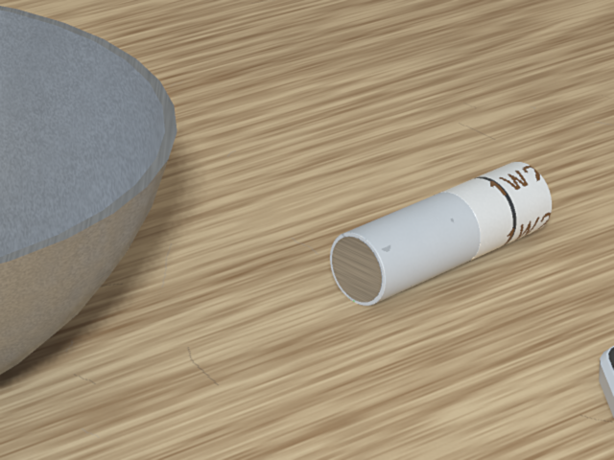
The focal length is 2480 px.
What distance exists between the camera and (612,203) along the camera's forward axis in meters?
0.740

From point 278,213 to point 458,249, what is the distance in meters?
0.067

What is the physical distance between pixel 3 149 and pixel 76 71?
32 millimetres

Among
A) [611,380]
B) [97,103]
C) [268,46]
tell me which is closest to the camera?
[611,380]

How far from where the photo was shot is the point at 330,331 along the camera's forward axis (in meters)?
0.664

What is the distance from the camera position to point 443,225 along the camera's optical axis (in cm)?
68.2

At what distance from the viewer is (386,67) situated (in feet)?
2.731

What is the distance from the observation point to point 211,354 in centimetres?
65.1

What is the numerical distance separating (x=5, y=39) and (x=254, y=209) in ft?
0.300

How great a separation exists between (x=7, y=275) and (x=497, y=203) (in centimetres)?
18.6

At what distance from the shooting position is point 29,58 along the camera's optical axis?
68.9cm

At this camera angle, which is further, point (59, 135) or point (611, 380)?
point (59, 135)

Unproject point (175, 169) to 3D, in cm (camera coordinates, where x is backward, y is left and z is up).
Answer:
(-75.5, 4.0, 1.9)

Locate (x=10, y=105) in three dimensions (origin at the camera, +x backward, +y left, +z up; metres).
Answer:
(-0.692, 0.083, 0.035)

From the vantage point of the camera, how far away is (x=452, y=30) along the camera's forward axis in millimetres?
865

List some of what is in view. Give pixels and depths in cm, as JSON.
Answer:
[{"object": "battery", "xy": [439, 233], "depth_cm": 68.1}]

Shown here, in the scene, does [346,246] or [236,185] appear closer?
[346,246]

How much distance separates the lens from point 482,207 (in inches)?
27.28
